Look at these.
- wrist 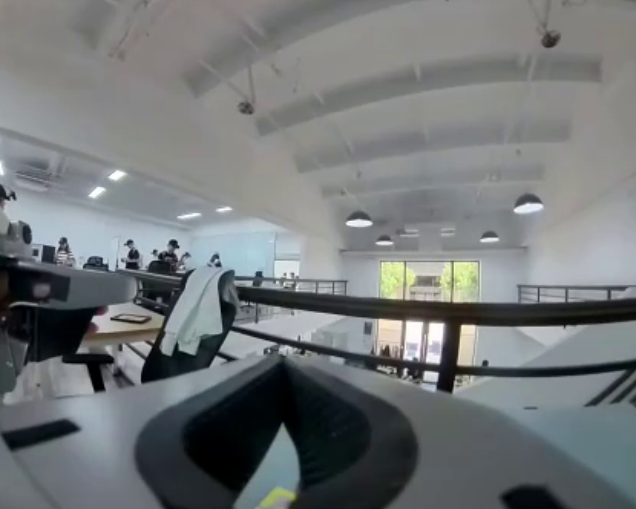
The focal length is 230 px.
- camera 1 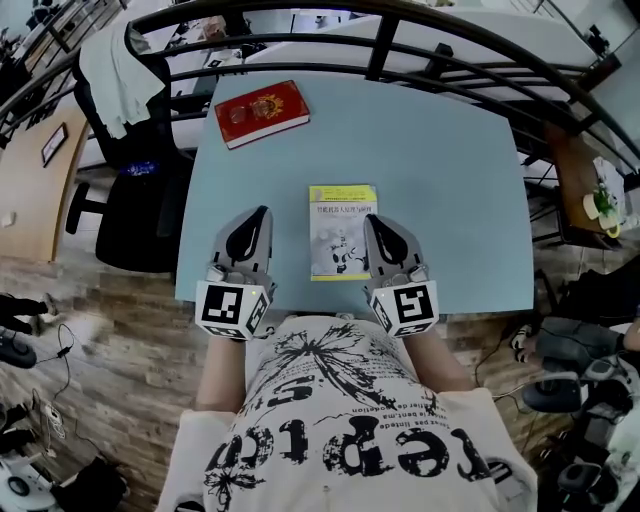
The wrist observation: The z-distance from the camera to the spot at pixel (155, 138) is 224 cm.
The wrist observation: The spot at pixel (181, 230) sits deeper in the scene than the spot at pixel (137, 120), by 316 cm.
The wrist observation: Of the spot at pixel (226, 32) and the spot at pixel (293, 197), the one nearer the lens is the spot at pixel (226, 32).
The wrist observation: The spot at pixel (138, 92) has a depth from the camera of 193 cm.
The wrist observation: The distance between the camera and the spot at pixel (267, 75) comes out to 262 cm.
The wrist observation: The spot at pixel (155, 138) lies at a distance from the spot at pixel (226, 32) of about 152 cm.
